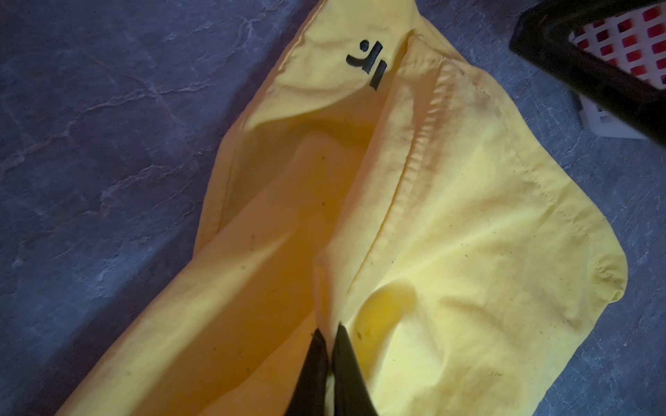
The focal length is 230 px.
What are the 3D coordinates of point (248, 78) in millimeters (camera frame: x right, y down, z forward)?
(-52, -77, 150)

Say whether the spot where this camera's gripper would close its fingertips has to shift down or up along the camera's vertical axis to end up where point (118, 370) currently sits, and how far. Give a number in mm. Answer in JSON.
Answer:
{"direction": "down", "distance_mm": 24}

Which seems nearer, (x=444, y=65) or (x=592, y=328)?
(x=444, y=65)

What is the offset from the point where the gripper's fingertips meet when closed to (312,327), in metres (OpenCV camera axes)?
(-0.009, 0.011, 0.034)

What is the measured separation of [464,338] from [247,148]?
18.5 centimetres

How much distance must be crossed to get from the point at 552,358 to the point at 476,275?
0.402 feet

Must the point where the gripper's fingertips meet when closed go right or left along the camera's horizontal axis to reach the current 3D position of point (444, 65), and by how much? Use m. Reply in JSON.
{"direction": "right", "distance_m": 0.069}

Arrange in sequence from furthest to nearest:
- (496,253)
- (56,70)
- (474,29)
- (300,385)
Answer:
(474,29) > (496,253) > (56,70) > (300,385)

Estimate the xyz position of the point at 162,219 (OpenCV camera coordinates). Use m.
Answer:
(-0.102, 0.007, 0.142)

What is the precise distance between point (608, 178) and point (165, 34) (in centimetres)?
39.1

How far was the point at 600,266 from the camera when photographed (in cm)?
21.2

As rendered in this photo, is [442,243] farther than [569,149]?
No

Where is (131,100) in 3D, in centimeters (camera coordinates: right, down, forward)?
(-11.6, -5.8, 13.6)

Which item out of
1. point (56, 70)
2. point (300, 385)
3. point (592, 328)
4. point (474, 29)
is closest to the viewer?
point (300, 385)

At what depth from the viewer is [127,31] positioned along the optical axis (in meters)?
0.135

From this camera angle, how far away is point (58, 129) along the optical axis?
12.9 centimetres

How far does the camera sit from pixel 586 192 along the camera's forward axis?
0.731ft

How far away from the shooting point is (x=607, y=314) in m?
0.235

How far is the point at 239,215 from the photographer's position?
13.6 cm

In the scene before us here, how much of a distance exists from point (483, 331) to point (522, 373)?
0.059 meters

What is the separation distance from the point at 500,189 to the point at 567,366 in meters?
0.199

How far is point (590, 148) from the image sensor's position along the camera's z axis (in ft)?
0.737

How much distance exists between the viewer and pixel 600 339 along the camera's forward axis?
0.237 m

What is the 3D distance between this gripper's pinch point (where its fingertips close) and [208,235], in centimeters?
9.2

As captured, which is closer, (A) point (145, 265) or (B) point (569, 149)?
(A) point (145, 265)

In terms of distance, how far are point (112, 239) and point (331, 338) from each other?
0.140 meters

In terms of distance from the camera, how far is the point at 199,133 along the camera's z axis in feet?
0.477
